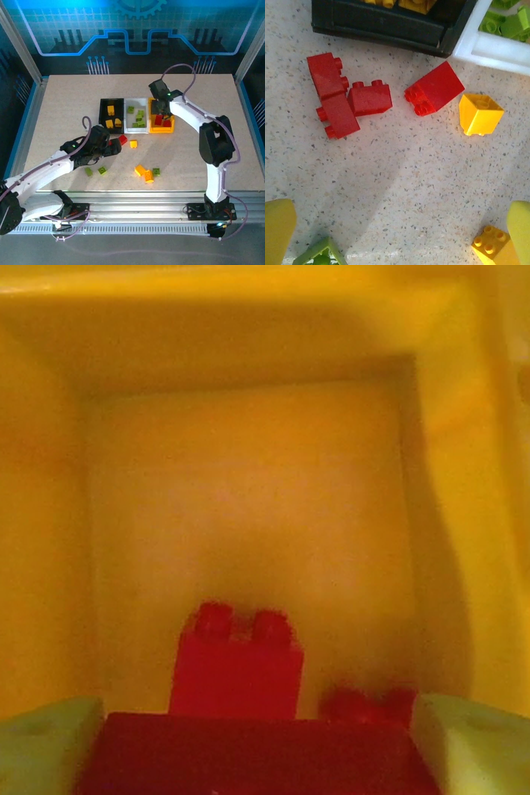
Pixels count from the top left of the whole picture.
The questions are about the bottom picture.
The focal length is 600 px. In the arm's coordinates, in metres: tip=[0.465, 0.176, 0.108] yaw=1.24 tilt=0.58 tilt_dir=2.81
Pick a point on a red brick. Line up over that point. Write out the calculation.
Red brick: pixel (255, 790)
Going straight down, the gripper lands at: (258, 727)
Error right in the image: about 0.000 m
Error up in the image: about -0.003 m
Image right, in the arm's axes = (cos(yaw), sin(yaw)) = (cos(1.24), sin(1.24)) = (0.325, 0.946)
Image up, in the arm's axes = (-sin(yaw), cos(yaw)) = (-0.946, 0.325)
Move = error right * image right + error up * image up = 0.000 * (0.325, 0.946) + (-0.003) * (-0.946, 0.325) = (0.003, -0.001) m
Target = tip + move = (0.465, 0.176) + (0.003, -0.001) = (0.468, 0.175) m
Length of the move = sqrt(0.003^2 + (-0.001)^2) = 0.003 m
Lined up to begin with (within 0.02 m)? 0.003 < 0.02, so yes
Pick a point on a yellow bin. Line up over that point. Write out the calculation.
Yellow bin: pixel (489, 441)
Going straight down, the gripper lands at: (258, 727)
Error right in the image: about 0.047 m
Error up in the image: about 0.050 m
Image right, in the arm's axes = (cos(yaw), sin(yaw)) = (cos(1.24), sin(1.24)) = (0.325, 0.946)
Image up, in the arm's axes = (-sin(yaw), cos(yaw)) = (-0.946, 0.325)
Move = error right * image right + error up * image up = 0.047 * (0.325, 0.946) + 0.050 * (-0.946, 0.325) = (-0.032, 0.061) m
Target = tip + move = (0.465, 0.176) + (-0.032, 0.061) = (0.433, 0.237) m
Length of the move = sqrt((-0.032)^2 + 0.061^2) = 0.069 m
Lined up to begin with (within 0.02 m)? 0.069 >= 0.02, so no
